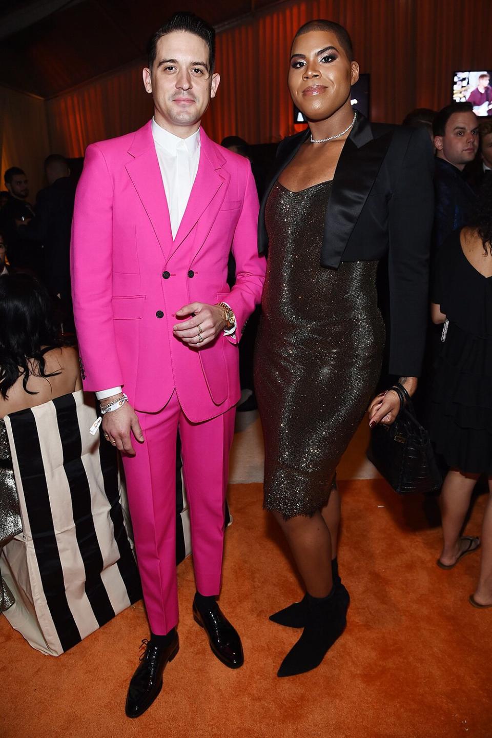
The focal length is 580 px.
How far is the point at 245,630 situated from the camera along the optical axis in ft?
7.13

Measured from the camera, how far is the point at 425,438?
1693 millimetres

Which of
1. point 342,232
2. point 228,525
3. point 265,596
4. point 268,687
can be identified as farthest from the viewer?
point 228,525

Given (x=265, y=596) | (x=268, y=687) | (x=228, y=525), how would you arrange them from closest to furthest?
1. (x=268, y=687)
2. (x=265, y=596)
3. (x=228, y=525)

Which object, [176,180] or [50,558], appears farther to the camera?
[50,558]

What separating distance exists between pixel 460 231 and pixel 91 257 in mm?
1385

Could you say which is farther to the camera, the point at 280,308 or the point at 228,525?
the point at 228,525

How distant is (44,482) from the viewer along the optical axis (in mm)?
1897

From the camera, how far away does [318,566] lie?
190 cm

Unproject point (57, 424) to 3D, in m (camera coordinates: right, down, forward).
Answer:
(-0.61, 0.18, 1.88)

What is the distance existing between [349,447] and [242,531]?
1207mm

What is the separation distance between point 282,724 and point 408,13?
11866mm

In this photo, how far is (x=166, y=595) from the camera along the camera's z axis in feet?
6.23

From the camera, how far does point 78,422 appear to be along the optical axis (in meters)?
1.93

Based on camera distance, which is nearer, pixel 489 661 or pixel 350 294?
pixel 350 294

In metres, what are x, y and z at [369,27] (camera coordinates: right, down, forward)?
(2.26, -6.27, 10.61)

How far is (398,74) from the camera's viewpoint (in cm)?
1071

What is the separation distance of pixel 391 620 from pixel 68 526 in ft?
4.08

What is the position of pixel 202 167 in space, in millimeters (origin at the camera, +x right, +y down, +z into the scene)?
(-126, -586, 1683)

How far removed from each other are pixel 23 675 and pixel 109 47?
1153cm

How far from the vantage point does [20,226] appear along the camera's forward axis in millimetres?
4773

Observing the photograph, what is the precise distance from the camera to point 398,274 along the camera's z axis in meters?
1.62

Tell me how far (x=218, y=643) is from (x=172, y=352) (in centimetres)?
109
